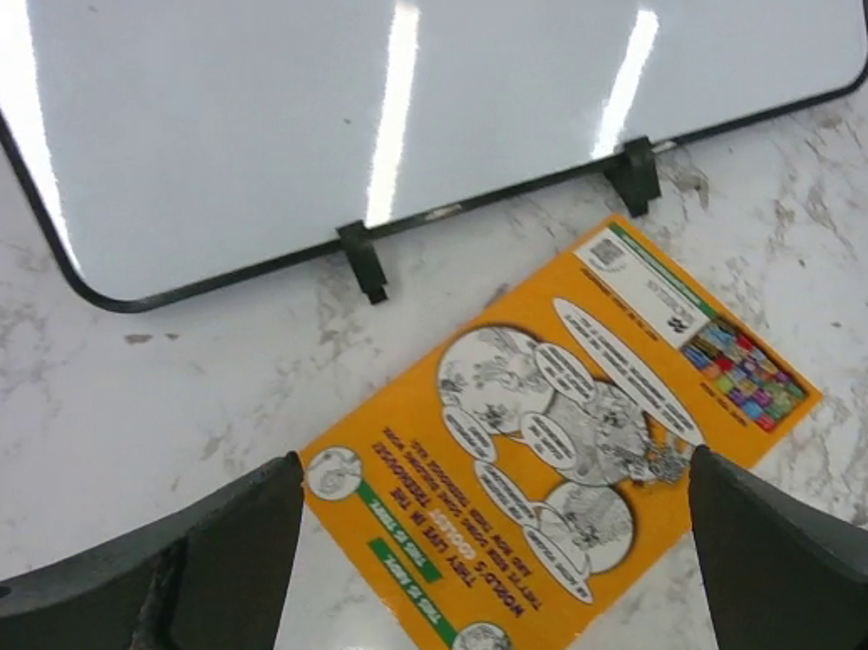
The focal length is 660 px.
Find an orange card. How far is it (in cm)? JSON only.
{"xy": [562, 456], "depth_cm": 27.4}
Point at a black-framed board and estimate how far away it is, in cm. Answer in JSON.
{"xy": [377, 104], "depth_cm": 29.7}
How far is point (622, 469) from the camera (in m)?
0.273
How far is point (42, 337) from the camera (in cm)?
31.1
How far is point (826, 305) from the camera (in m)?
0.334
